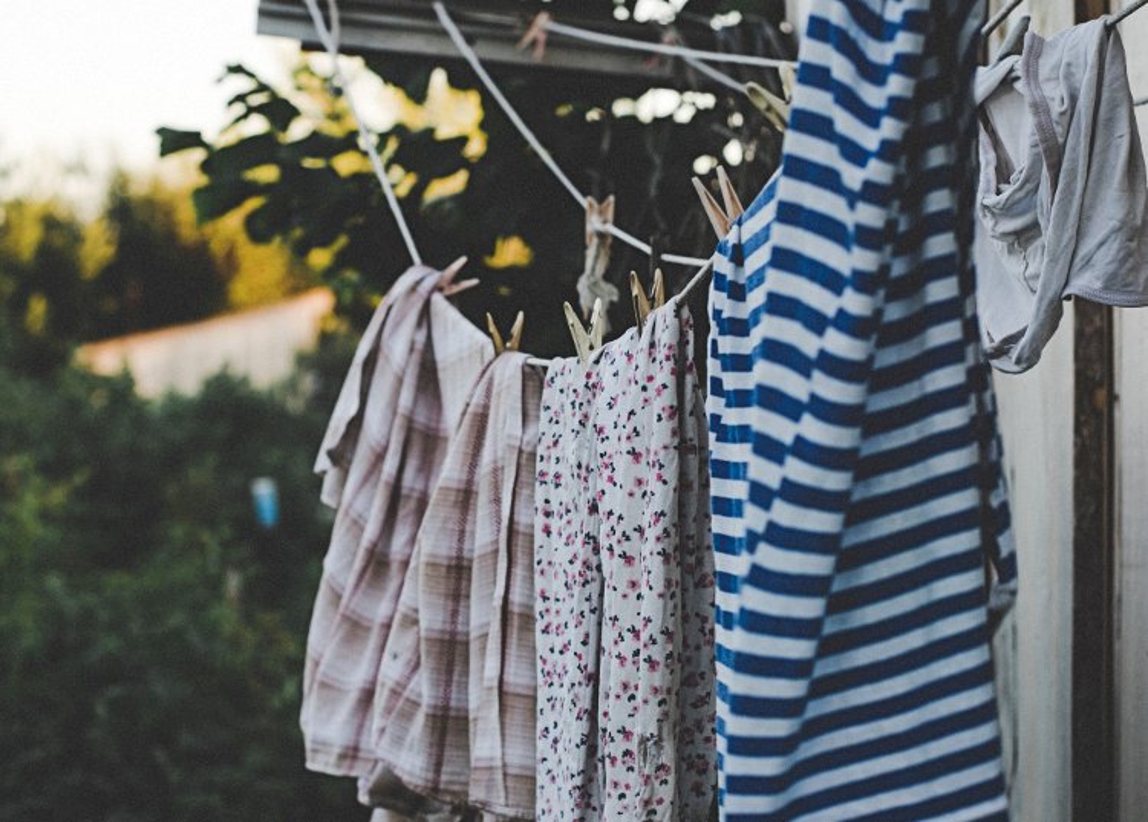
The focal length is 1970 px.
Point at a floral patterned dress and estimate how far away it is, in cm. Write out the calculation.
Position in the image: (623, 585)
Edges: (619, 819), (628, 332)
Size in pixels = √((628 − 619)² + (819 − 332)²) = 487 px
Actual size ≈ 46.1 cm
Depth = focal length × actual size ÷ size in pixels = 1970 × 46.1 ÷ 487 = 186.5 cm
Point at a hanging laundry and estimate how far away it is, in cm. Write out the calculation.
Position in the image: (378, 501)
Edges: (323, 767), (429, 271)
Size in pixels = √((429 − 323)² + (767 − 271)²) = 507 px
Actual size ≈ 59.8 cm
Depth = focal length × actual size ÷ size in pixels = 1970 × 59.8 ÷ 507 = 232.4 cm
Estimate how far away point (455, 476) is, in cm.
216.0
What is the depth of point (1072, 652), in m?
2.169
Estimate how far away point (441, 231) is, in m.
2.689
